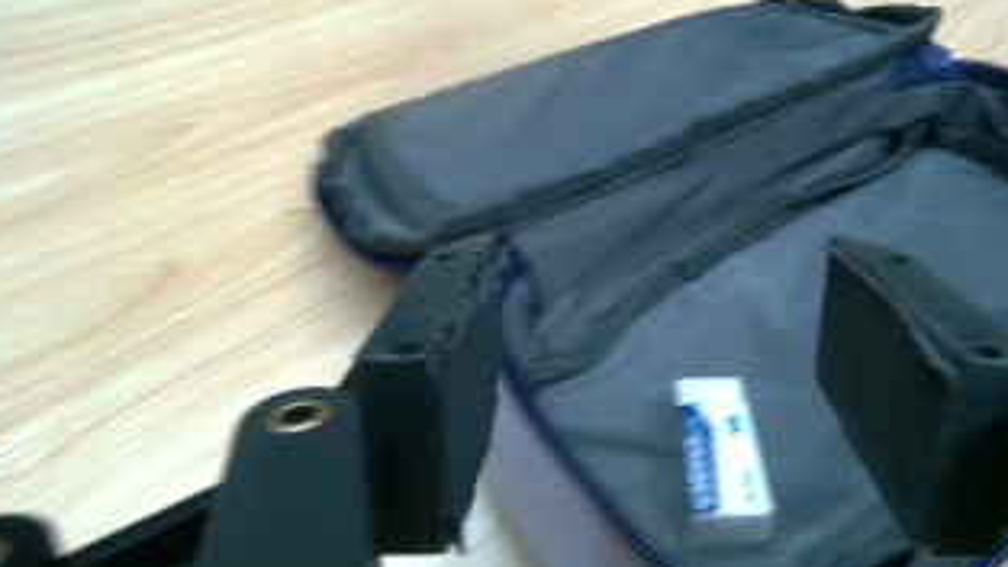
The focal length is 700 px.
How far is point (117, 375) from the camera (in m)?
0.190
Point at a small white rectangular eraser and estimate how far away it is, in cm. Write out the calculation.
Location: (722, 452)
Edges: (713, 377), (735, 540)
Size in pixels = √((735 - 713)² + (540 - 377)²) = 164 px
Real size ≈ 4.0 cm
Depth = focal length · real size / size in pixels = 700 · 4.0 / 164 = 17.1 cm
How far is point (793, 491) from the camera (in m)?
0.177
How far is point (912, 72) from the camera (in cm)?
24.8
